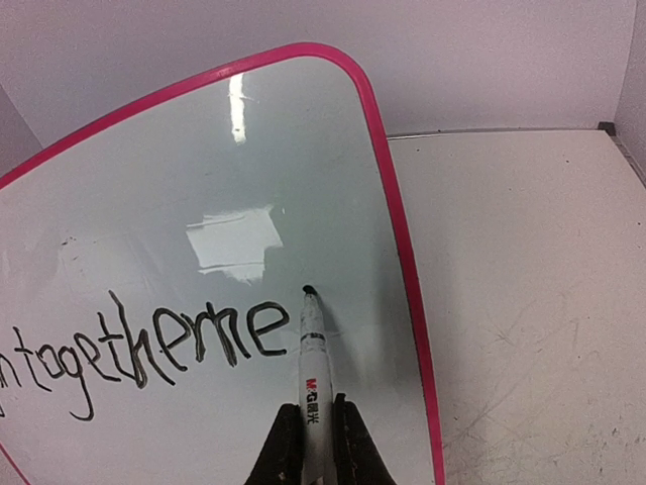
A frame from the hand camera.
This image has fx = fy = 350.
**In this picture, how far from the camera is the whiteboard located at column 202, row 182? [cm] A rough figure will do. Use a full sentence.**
From where the picture was taken, the whiteboard located at column 202, row 182 is about 13 cm away.

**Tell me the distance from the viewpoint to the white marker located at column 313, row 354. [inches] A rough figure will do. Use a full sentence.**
The white marker located at column 313, row 354 appears at a camera distance of 4 in.

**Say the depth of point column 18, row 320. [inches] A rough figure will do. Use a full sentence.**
Point column 18, row 320 lies at roughly 6 in from the camera.

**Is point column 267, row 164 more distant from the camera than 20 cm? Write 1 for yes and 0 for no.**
0

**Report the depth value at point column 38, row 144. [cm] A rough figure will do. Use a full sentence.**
Point column 38, row 144 has a depth from the camera of 63 cm.

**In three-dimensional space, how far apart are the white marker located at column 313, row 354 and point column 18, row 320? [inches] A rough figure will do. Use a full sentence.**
The Euclidean distance from the white marker located at column 313, row 354 to point column 18, row 320 measures 7 in.

